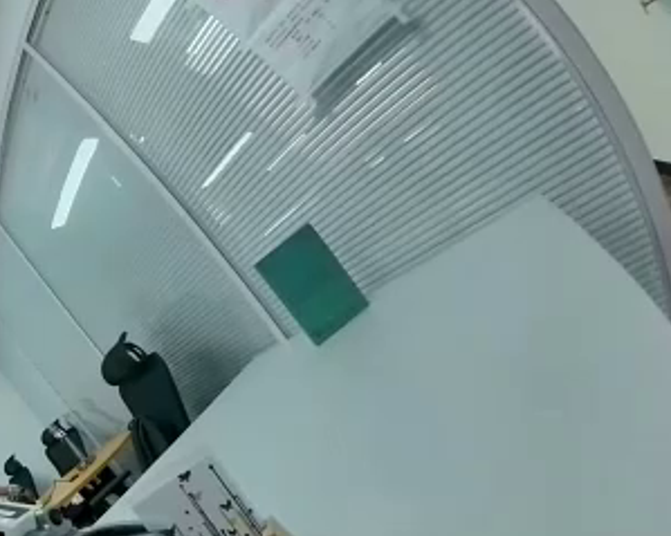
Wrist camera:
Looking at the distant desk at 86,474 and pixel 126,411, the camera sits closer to the distant desk at 86,474.
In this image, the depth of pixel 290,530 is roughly 0.28 m.
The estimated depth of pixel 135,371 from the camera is 1.20 m.
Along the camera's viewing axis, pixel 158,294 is 1.34 m out.
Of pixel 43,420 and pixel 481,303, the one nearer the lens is pixel 481,303.
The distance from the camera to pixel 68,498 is 1.06 m.
